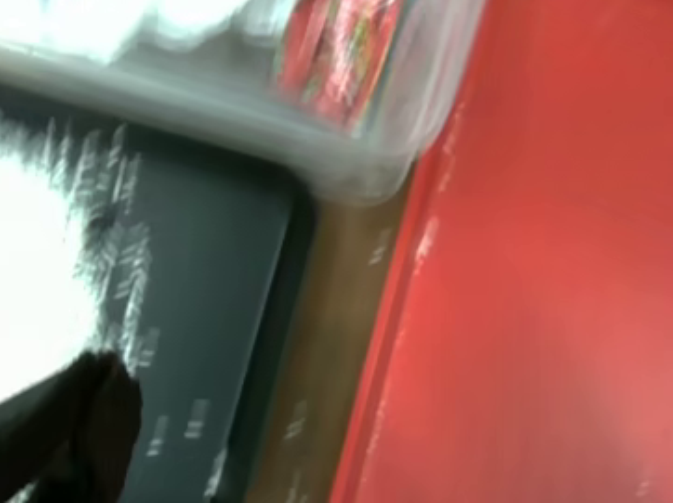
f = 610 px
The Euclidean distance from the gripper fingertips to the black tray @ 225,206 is eight inches.
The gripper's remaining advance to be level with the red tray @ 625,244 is nine inches.
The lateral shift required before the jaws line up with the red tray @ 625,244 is five inches right.
